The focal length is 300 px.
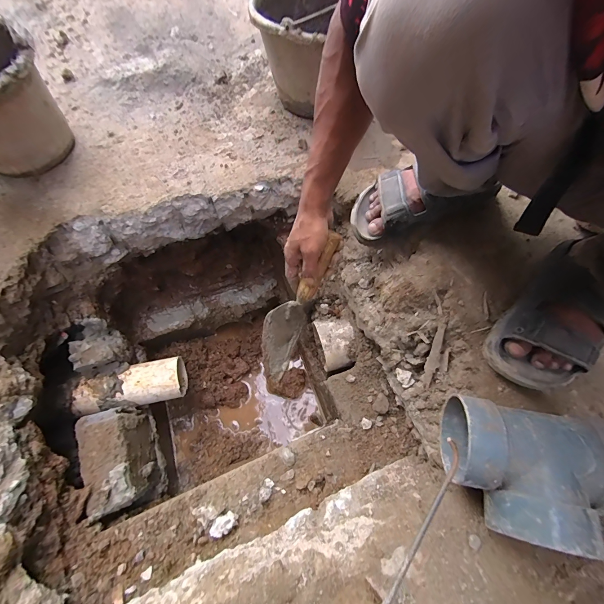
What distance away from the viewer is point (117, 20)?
810 mm

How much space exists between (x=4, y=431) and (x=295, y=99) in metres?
0.747

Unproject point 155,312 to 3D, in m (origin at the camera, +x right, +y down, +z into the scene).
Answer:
(-0.384, 0.028, 0.790)

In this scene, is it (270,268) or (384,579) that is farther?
(270,268)

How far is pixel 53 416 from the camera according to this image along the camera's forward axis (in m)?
0.596

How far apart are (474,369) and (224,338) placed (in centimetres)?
65.5

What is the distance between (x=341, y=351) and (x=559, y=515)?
383mm

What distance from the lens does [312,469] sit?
51.9cm

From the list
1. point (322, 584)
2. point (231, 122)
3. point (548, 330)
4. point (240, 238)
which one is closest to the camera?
point (322, 584)

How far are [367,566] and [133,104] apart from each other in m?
0.903

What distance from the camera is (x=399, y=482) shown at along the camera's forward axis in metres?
0.422

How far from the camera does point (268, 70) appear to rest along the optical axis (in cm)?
71.1

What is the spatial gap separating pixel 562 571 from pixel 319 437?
33.5cm

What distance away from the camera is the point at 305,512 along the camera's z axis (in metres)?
0.431

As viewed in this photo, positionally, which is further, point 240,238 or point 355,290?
point 240,238

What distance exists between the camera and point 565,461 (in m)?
0.295

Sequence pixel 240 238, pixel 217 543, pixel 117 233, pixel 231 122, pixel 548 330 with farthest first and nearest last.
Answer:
pixel 240 238
pixel 231 122
pixel 117 233
pixel 217 543
pixel 548 330

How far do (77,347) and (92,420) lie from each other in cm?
14.5

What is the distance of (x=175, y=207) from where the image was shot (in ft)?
1.847

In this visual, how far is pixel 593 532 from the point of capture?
269 mm

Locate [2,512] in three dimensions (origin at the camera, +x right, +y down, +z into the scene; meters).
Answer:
(-0.377, 0.265, 0.378)

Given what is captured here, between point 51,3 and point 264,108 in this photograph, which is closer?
point 264,108

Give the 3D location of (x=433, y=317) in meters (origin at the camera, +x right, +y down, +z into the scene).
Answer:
(0.213, 0.025, 0.486)
